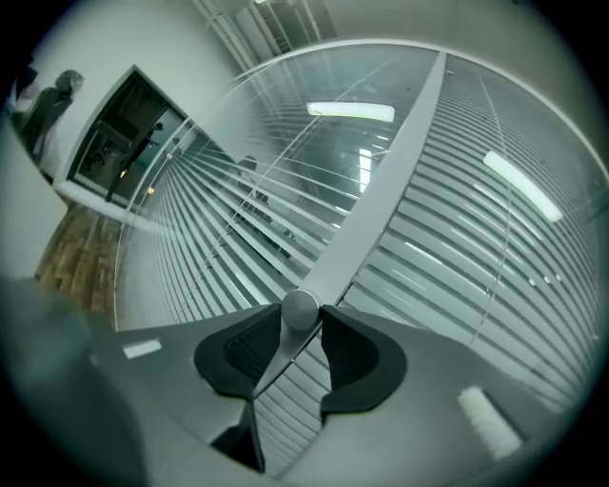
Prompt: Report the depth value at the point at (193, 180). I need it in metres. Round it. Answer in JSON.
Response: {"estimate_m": 0.33}

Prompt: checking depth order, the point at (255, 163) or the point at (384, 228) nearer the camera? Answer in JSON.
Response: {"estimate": "point at (384, 228)"}

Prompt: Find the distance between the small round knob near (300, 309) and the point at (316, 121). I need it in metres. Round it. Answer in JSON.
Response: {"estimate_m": 0.31}

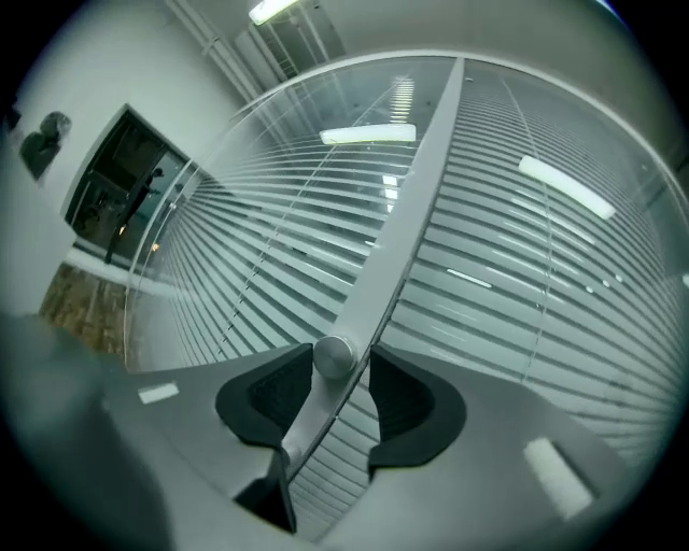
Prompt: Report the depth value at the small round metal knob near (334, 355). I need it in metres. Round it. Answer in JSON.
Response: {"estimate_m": 0.10}

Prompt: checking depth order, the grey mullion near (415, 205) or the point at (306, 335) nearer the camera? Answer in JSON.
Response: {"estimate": "grey mullion near (415, 205)"}

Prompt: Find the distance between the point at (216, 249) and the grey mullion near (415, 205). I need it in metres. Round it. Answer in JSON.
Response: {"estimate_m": 0.35}

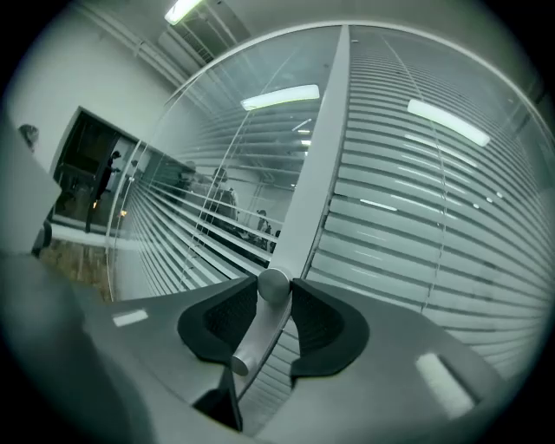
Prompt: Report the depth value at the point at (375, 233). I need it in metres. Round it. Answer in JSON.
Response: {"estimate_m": 0.11}

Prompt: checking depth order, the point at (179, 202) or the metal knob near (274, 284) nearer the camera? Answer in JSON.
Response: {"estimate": "metal knob near (274, 284)"}

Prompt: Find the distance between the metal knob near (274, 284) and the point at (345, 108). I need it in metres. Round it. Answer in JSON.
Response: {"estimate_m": 0.22}

